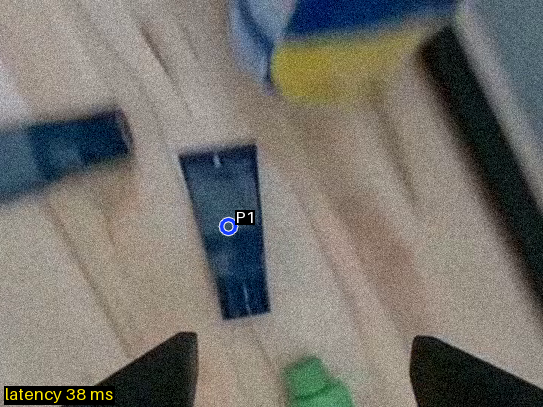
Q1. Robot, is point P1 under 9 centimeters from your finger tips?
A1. no

